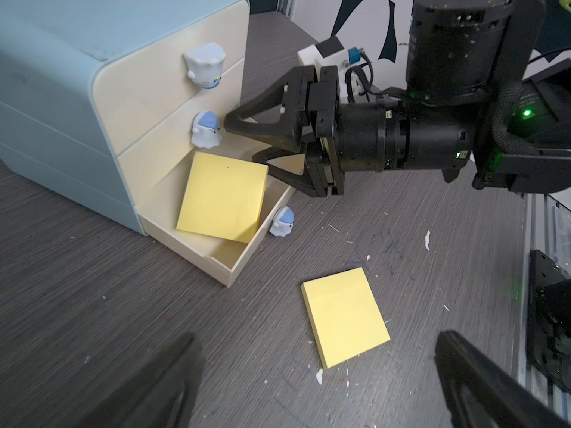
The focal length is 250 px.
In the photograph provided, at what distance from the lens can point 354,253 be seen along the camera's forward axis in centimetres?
31.3

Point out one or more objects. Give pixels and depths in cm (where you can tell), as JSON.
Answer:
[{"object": "drawer", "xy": [210, 248]}, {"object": "table", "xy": [263, 348], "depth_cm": 23.7}]

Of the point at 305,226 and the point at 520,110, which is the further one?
the point at 305,226

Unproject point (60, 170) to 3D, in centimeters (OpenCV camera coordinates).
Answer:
(-17.8, -3.3, 22.2)

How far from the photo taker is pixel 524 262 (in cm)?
38.3

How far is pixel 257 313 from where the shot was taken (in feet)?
0.82

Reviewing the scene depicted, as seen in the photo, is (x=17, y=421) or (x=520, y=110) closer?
(x=520, y=110)

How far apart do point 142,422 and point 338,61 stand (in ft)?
0.84

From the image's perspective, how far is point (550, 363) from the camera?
28.2 cm

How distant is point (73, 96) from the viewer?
14.2 cm

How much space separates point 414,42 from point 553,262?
484 millimetres

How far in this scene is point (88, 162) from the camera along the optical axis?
0.623ft

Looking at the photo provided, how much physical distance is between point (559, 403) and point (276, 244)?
1.249 ft

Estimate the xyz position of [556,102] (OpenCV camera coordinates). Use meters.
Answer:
(0.181, -0.070, 0.144)

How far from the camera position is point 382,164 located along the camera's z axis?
0.650 ft

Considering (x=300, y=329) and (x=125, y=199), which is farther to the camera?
(x=300, y=329)

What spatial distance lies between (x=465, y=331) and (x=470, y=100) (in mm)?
270

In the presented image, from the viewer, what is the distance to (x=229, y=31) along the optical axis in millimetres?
217
